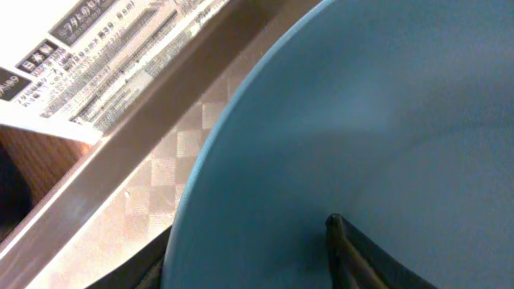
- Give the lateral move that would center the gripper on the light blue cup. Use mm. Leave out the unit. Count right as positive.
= +38
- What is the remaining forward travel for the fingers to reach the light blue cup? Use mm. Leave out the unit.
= 12
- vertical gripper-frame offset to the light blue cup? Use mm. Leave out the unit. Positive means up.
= +37
